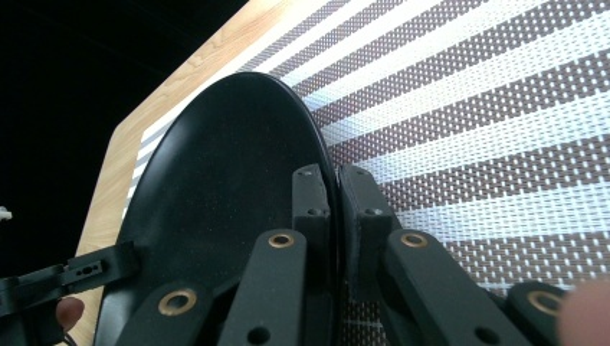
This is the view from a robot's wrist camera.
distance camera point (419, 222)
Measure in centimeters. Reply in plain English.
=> The camera sees point (419, 222) at a depth of 10 cm.
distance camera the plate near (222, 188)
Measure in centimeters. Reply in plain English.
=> The camera sees the plate near (222, 188) at a depth of 19 cm.
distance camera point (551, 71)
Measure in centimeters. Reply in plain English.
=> The camera sees point (551, 71) at a depth of 9 cm.
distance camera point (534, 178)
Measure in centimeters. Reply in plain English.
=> The camera sees point (534, 178) at a depth of 8 cm.
